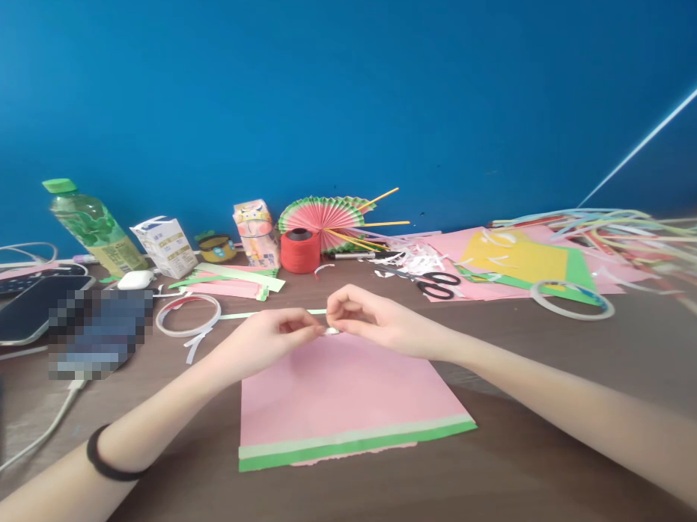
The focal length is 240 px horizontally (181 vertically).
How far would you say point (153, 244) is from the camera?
301 millimetres

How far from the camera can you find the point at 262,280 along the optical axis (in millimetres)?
372

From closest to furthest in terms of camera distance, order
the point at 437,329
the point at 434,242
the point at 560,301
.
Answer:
1. the point at 437,329
2. the point at 560,301
3. the point at 434,242

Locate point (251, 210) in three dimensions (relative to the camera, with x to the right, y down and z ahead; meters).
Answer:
(-0.169, -0.119, 0.395)

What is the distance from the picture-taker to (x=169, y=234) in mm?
319

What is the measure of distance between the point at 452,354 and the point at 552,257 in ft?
1.363

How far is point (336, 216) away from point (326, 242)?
3.05 inches

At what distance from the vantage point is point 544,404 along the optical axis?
22.6 centimetres

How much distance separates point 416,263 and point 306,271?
199 millimetres

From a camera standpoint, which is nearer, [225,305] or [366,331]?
[366,331]

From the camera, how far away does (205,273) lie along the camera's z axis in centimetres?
36.9

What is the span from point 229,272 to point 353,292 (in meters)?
0.247

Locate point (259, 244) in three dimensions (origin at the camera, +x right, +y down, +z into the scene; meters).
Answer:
(-0.161, -0.039, 0.409)

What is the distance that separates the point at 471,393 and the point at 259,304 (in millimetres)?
278

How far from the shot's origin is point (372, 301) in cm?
23.4

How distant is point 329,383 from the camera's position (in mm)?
252

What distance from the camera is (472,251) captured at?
513 millimetres

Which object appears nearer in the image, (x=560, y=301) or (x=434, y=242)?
(x=560, y=301)

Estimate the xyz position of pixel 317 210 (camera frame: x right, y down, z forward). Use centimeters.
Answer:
(-5.1, -10.7, 38.0)

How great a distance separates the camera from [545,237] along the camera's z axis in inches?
22.58

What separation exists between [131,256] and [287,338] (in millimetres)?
357

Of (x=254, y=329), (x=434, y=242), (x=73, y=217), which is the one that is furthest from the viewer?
(x=434, y=242)
